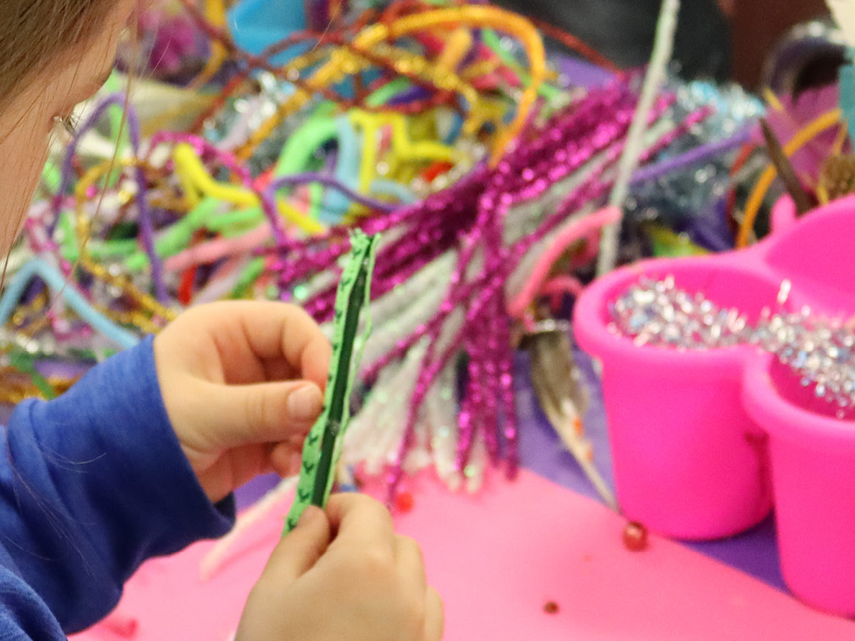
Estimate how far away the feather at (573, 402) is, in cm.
61.1
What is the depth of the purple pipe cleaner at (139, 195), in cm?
72.1
